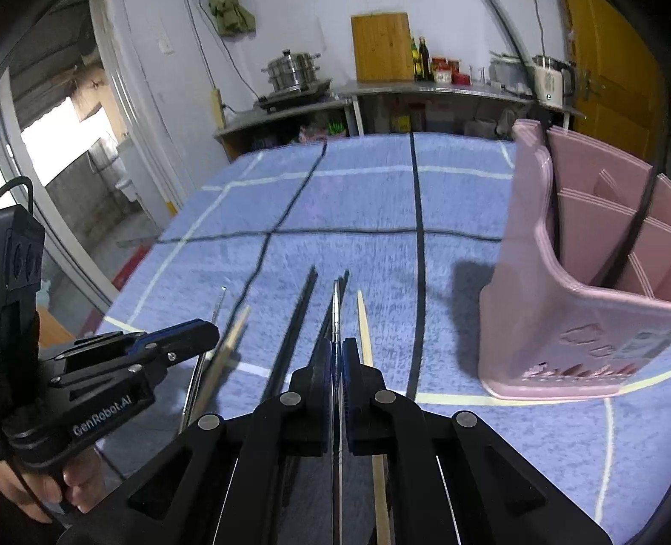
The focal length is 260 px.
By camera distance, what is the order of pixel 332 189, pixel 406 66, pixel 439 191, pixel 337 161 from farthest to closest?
pixel 406 66, pixel 337 161, pixel 332 189, pixel 439 191

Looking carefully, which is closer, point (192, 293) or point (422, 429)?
point (422, 429)

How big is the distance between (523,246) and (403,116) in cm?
142.1

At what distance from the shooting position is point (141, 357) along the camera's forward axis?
9.6cm

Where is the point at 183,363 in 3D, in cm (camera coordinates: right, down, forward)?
(-14.1, 8.3, 20.2)

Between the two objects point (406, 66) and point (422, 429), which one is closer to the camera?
point (422, 429)

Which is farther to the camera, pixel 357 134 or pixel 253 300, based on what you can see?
pixel 357 134

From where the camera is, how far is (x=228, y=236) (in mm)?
322

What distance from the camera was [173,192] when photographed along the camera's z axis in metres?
1.109

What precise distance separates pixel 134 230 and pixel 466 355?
304.0 centimetres

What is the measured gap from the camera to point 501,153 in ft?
1.157

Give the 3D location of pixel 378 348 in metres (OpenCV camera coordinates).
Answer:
(0.031, 0.054, 0.181)

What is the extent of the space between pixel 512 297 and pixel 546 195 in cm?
6.3

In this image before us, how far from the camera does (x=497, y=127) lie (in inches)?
42.38

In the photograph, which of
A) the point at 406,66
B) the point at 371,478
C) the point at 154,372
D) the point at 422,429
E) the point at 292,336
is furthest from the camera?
the point at 406,66

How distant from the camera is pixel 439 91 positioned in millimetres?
833

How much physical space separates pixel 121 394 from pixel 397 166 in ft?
1.314

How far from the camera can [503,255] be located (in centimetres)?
14.7

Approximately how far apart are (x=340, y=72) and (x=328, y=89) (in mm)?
196

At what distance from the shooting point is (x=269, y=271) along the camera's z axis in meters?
0.260

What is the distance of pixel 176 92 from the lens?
0.840 metres

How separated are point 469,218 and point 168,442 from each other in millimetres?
360

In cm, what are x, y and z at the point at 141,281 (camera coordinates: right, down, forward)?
(-28.4, 1.0, 30.7)
